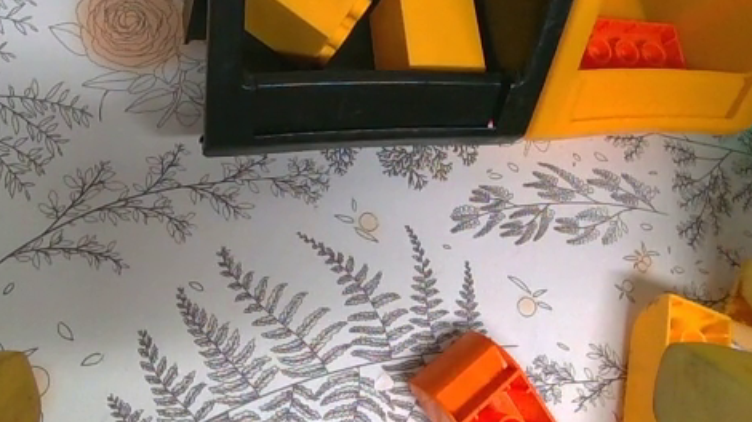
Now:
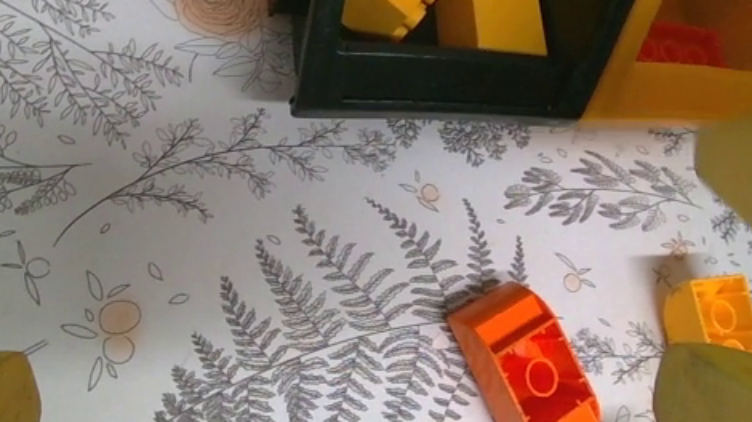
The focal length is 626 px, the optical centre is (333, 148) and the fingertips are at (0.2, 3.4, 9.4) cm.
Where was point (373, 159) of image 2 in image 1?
[305, 190]
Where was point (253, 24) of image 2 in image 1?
[169, 53]
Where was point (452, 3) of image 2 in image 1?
[384, 18]
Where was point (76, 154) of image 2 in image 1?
out of view
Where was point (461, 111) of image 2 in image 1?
[392, 136]
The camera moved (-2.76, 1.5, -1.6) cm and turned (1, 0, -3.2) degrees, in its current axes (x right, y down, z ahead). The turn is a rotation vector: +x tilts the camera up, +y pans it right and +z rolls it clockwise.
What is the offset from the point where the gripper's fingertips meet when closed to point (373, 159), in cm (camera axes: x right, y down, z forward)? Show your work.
In image 1: (305, 190)
Lens distortion: small
Without the rotation = (305, 190) rotated by (-1, 0, 3.2) degrees = (302, 199)
Parallax in x = 302 - 373 = -71 px
Pixels from centre = 302 - 333 = -31 px
Depth = (focal length * move right - pixels from centre * move ahead) / parallax = (626 * (-2.76) - (-31) * (-1.6)) / (-71) = (-1727.76 - 49.6) / (-71) = -1777.36 / (-71) = 25.0 cm
Right of the camera = (x - centre x) * depth / focal length = (373 - 333) * 25.0 / 626 = 1.6 cm
Down from the camera = (y - centre y) * depth / focal length = (159 - 148) * 25.0 / 626 = 0.4 cm
From the fingertips = (right, down, depth) - fingertips = (1.6, 0.4, 25.0) - (0.2, 3.4, 9.4) = (1.4, -3.0, 15.6) cm
Would closing now pinch that exact spot? no
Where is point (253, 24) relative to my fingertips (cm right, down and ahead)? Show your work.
In image 1: (169, 53)
Lens distortion: small
Without the rotation = (169, 53) rotated by (-1, 0, 3.2) degrees = (175, 55)
Parallax in x = 175 - 253 = -78 px
Pixels from centre = 175 - 333 = -158 px
Depth = (focal length * move right - pixels from centre * move ahead) / parallax = (626 * (-2.76) - (-158) * (-1.6)) / (-78) = (-1727.76 - 252.8) / (-78) = -1980.56 / (-78) = 25.4 cm
Right of the camera = (x - centre x) * depth / focal length = (253 - 333) * 25.4 / 626 = -3.2 cm
Down from the camera = (y - centre y) * depth / focal length = (24 - 148) * 25.4 / 626 = -5.0 cm
From the fingertips = (right, down, depth) - fingertips = (-3.2, -5.0, 25.4) - (0.2, 3.4, 9.4) = (-3.4, -8.4, 16.0) cm
Would closing now pinch that exact spot? no
